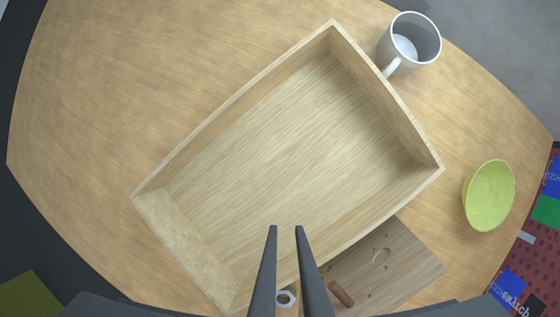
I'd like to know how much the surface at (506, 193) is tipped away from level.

63 degrees.

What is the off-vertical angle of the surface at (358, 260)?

0 degrees.

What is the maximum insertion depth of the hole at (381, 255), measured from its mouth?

3 millimeters.

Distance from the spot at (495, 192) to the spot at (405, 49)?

302 millimeters.

